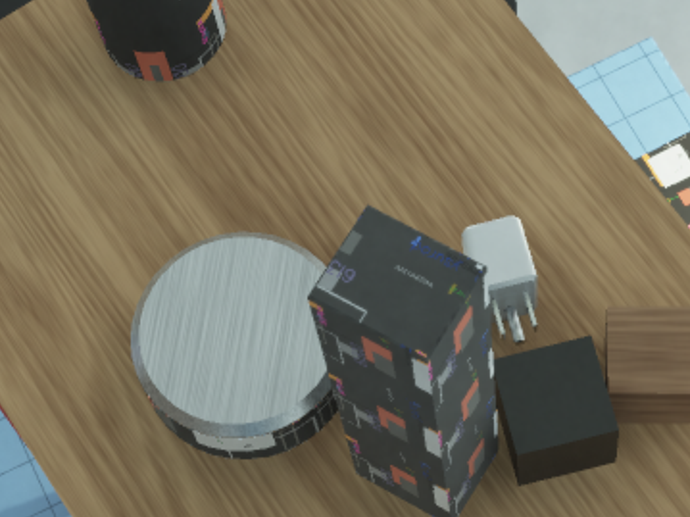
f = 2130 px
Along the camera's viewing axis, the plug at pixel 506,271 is 81 cm out.
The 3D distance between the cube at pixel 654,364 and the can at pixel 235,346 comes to 16 cm.
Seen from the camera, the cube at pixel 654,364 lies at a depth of 79 cm.
